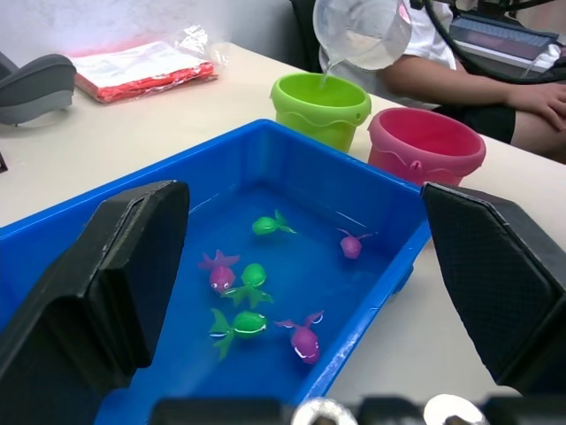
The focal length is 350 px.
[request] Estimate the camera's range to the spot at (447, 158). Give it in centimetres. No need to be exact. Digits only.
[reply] 30
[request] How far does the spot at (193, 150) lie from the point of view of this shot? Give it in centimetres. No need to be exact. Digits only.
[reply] 28
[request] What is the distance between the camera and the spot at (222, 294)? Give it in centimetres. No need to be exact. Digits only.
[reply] 25
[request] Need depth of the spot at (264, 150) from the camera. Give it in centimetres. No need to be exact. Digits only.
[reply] 34
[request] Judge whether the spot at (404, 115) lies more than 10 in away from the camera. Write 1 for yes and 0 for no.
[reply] 1
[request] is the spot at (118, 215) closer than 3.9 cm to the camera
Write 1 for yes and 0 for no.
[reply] 0
